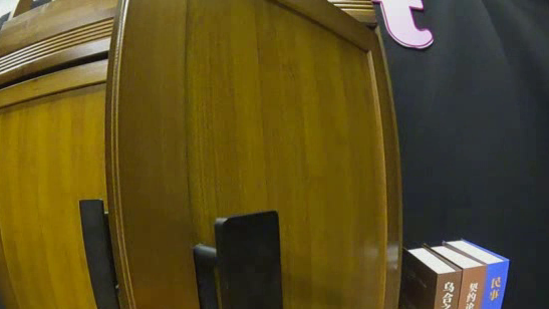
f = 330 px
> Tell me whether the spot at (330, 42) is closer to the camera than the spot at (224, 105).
no
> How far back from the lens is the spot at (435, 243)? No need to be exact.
I'd estimate 34 inches.
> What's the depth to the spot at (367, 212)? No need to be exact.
13 inches or so.
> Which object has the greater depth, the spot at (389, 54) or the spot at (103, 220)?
Looks like the spot at (389, 54).
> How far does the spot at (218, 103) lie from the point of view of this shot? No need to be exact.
The camera is 8 inches from the spot at (218, 103).
